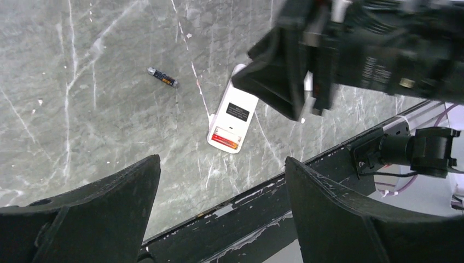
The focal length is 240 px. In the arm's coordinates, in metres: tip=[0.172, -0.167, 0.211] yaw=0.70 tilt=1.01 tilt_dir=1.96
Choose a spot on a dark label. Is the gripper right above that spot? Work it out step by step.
Dark label: pixel (239, 112)
Where the gripper would land: (164, 151)
Offset right in the image ~ 0.107 m
Offset up in the image ~ 0.059 m
Image right, in the arm's axes = (cos(yaw), sin(yaw)) = (cos(0.70), sin(0.70)) = (0.765, 0.644)
Image up, in the arm's axes = (-sin(yaw), cos(yaw)) = (-0.644, 0.765)
Move = offset right * image right + offset up * image up = 0.107 * (0.765, 0.644) + 0.059 * (-0.644, 0.765) = (0.044, 0.114) m
Target = tip + move = (0.172, -0.167) + (0.044, 0.114) = (0.216, -0.053) m
Distance to move = sqrt(0.044**2 + 0.114**2) = 0.122 m
Lined up (within 0.02 m)? 0.122 >= 0.02, so no
